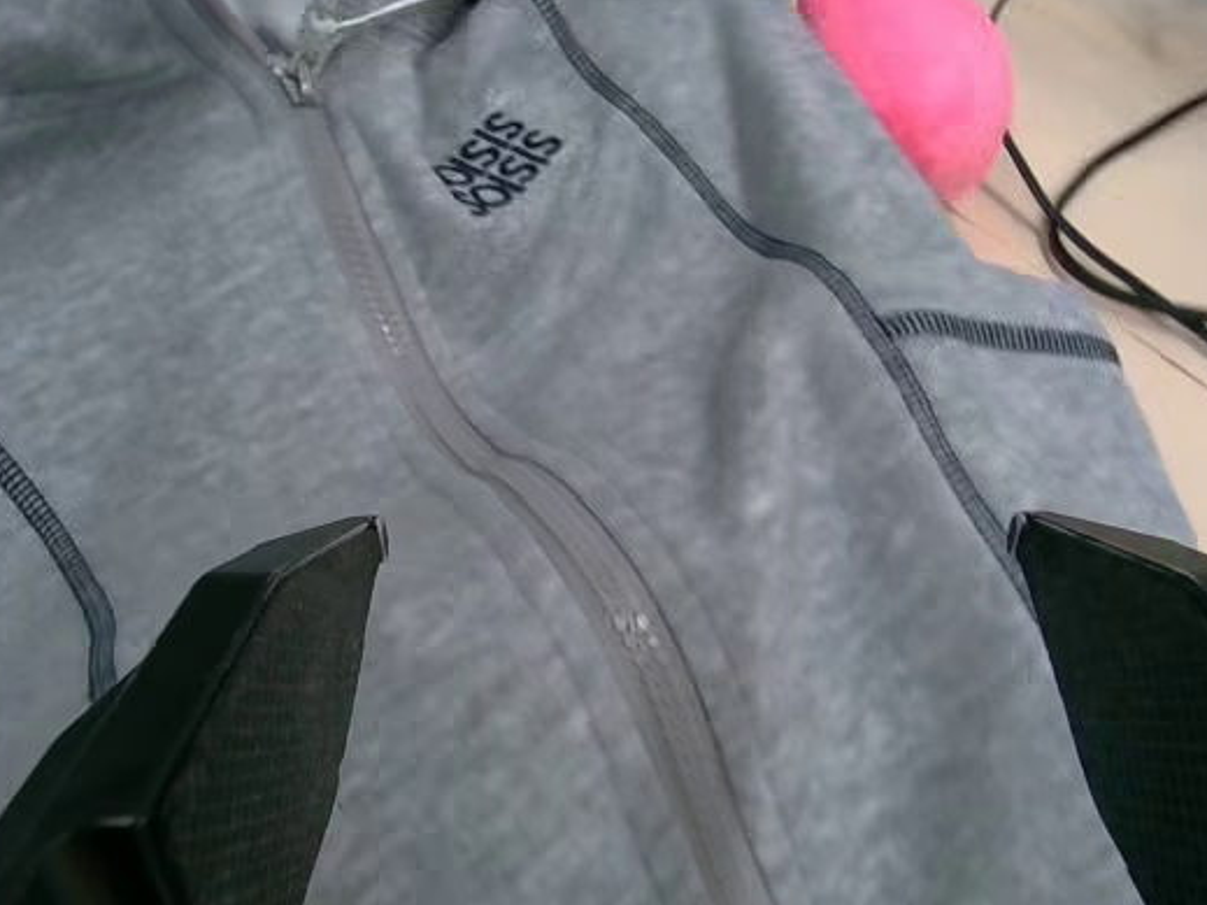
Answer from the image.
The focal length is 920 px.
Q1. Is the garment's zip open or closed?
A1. The zip is closed along most of the visible front.

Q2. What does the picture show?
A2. A grey zip-up garment with dark seams lies spread out between two black gripper fingers, with a bright pink object and a black cable near the top right.

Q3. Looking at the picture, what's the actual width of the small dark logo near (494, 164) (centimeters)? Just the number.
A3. 3.0

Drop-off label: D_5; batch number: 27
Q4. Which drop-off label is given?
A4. D_5

